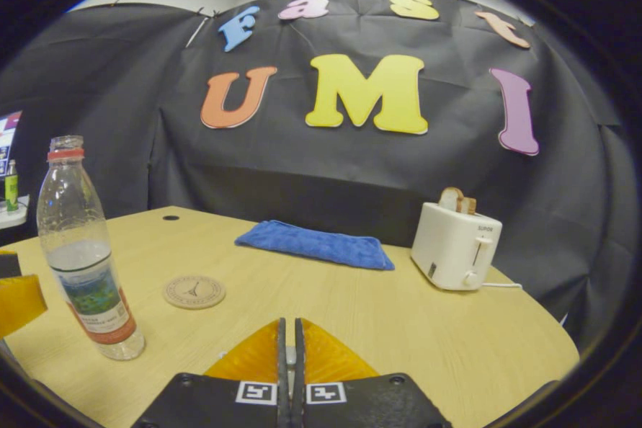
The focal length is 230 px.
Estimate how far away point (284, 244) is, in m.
0.52
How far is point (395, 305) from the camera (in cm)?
31.8
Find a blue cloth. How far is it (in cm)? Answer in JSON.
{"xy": [357, 251], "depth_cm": 51.3}
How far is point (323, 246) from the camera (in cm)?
51.8
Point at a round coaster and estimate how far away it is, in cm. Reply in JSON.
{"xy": [193, 292], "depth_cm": 29.6}
